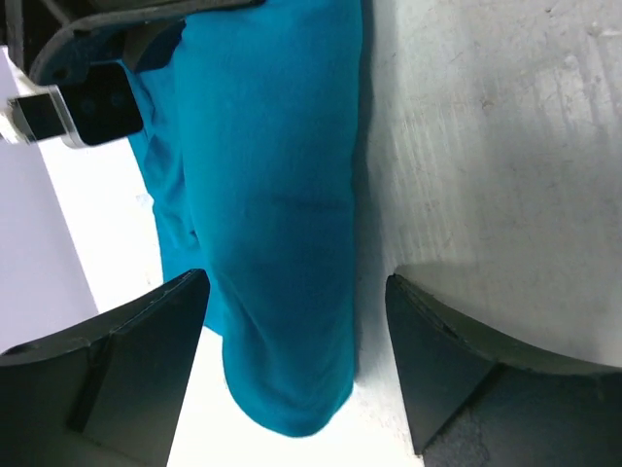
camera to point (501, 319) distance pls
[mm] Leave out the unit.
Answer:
123
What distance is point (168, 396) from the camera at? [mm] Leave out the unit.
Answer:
104
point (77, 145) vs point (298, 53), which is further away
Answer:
point (77, 145)
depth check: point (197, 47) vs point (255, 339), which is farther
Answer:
point (255, 339)
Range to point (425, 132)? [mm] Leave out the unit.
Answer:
123
